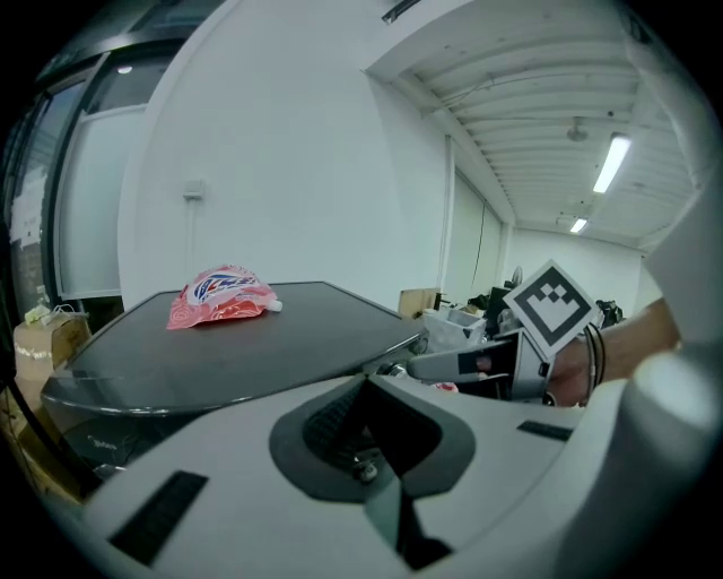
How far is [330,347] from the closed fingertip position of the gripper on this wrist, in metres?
0.118

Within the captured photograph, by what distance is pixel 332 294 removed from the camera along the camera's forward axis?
493mm

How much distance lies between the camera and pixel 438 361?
152mm

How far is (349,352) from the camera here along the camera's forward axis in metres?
0.208

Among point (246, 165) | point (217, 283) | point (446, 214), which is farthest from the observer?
point (446, 214)

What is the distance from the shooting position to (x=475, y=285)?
8.750ft

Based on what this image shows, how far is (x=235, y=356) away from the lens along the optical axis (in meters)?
0.169

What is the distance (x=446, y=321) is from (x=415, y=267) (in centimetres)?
52.2

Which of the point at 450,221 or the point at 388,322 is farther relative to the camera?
the point at 450,221

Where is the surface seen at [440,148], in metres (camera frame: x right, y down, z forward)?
(0.780, -1.436, 1.322)

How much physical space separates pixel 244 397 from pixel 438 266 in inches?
71.23

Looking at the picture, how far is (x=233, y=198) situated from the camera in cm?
59.4

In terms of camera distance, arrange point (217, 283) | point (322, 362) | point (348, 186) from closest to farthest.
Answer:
point (322, 362) → point (217, 283) → point (348, 186)

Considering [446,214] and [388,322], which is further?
[446,214]

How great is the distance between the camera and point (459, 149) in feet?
4.897

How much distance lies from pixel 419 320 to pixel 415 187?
113.0cm

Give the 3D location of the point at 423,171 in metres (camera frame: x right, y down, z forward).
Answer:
(0.520, -1.030, 1.233)

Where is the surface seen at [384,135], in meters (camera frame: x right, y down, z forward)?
(0.158, -1.096, 0.938)

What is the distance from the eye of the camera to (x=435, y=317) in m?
1.396

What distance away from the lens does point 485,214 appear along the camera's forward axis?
247.7 cm

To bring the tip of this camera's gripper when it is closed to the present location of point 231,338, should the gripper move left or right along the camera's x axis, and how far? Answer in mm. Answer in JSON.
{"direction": "left", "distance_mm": 195}

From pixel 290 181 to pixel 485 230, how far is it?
125.61 inches

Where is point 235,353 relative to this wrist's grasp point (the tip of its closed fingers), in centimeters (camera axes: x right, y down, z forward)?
(-16.4, 2.2, 6.5)

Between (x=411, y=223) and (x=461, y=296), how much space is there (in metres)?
1.686

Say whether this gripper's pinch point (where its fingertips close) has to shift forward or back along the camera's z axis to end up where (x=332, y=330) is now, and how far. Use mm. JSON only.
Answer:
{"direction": "forward", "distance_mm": 155}

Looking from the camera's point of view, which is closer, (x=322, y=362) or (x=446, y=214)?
(x=322, y=362)

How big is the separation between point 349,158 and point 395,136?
51.3cm
